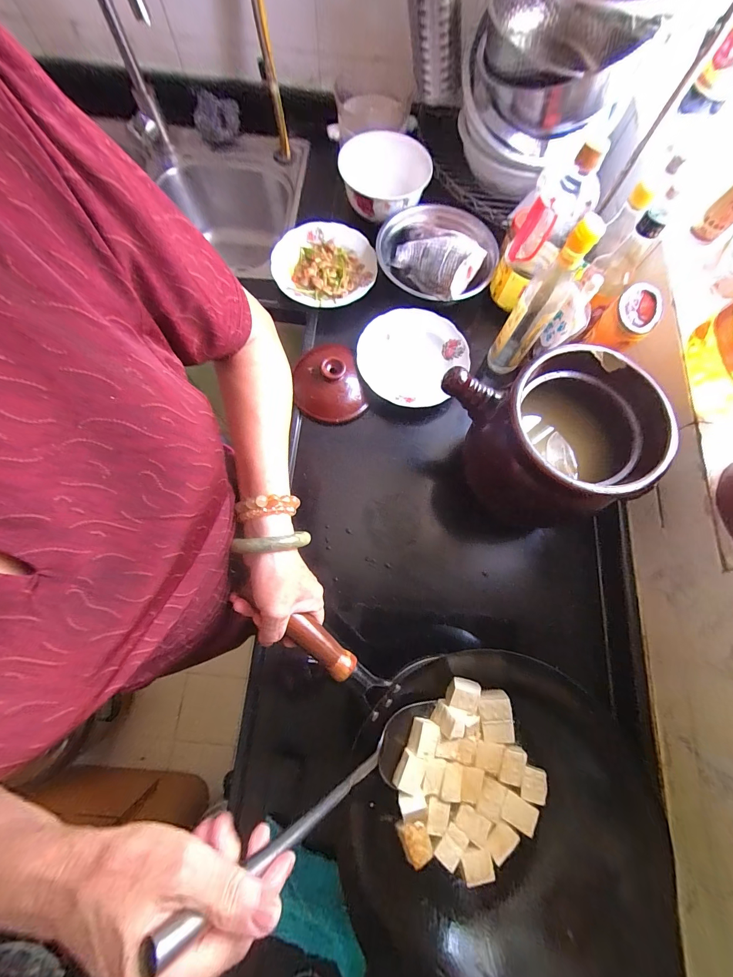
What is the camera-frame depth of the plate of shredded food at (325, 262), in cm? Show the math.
Edge pixels: (269, 268), (377, 268)
Real size across the view ~ 20.7 cm
Size in the image = 377 - 269 = 108 px
Focal length ~ 350 px
Depth = focal length * real size / size in the image = 350 * 20.7 / 108 = 67.1 cm
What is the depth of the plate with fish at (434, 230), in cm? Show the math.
Edge pixels: (375, 251), (498, 251)
Real size across the view ~ 22.6 cm
Size in the image = 498 - 375 = 123 px
Depth = focal length * real size / size in the image = 350 * 22.6 / 123 = 64.3 cm
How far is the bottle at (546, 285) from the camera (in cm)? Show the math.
Edge pixels: (599, 216), (494, 373)
Real size across the view ~ 29.2 cm
Size in the image = sqrt((599 - 494)**2 + (373 - 216)**2) = 189 px
Depth = focal length * real size / size in the image = 350 * 29.2 / 189 = 54.1 cm
